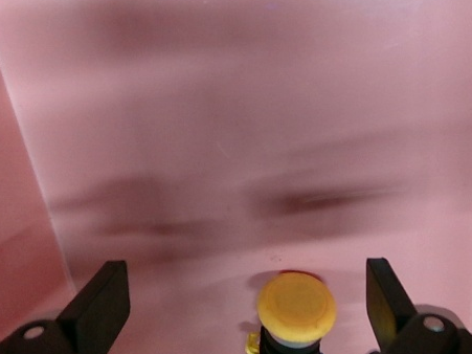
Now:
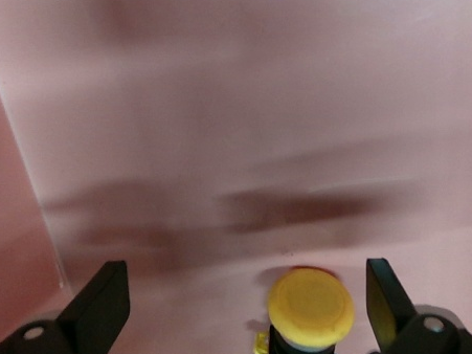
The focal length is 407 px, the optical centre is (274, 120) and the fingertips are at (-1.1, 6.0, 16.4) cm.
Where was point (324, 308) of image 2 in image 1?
[308, 307]
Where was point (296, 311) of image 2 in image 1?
[283, 311]
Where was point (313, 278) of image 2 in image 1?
[299, 281]
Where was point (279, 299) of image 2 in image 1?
[268, 300]
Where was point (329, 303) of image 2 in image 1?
[313, 302]
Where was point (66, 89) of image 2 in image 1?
[72, 97]
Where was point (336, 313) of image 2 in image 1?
[319, 312]
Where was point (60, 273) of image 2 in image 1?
[64, 271]
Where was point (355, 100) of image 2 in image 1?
[340, 104]
